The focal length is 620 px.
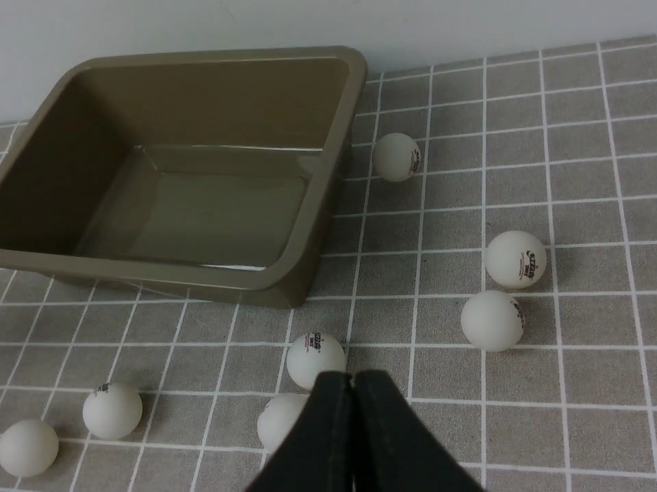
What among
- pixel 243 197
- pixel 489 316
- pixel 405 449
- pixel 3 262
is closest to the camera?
pixel 405 449

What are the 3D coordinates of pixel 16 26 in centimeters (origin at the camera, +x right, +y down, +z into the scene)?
(-30.5, -21.4, 61.3)

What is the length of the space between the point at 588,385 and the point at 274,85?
1.102 feet

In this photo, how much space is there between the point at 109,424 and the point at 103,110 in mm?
317

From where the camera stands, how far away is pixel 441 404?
0.410 m

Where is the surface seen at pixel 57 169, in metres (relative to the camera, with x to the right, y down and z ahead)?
(-0.248, -0.070, 0.574)

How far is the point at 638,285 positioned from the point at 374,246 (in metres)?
0.191

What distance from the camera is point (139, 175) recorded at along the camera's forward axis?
25.03 inches

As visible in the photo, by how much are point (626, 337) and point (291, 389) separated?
0.228 metres

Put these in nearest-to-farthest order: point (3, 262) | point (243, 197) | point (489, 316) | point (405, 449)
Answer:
point (405, 449), point (489, 316), point (3, 262), point (243, 197)

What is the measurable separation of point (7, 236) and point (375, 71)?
1.197 ft

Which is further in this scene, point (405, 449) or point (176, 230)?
point (176, 230)

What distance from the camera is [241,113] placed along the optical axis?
0.567 metres

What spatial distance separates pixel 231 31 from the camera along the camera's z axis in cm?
58.8

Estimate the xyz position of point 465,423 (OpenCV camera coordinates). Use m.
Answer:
(0.088, 0.114, 0.398)

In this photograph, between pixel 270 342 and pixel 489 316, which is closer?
pixel 489 316

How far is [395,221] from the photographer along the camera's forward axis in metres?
0.505

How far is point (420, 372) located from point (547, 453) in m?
0.095

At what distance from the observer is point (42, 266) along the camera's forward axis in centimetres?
45.9

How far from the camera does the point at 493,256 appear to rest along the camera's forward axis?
1.394 feet

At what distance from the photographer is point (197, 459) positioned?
442mm

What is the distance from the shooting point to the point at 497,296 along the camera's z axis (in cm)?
40.1

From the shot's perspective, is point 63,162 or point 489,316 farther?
point 63,162
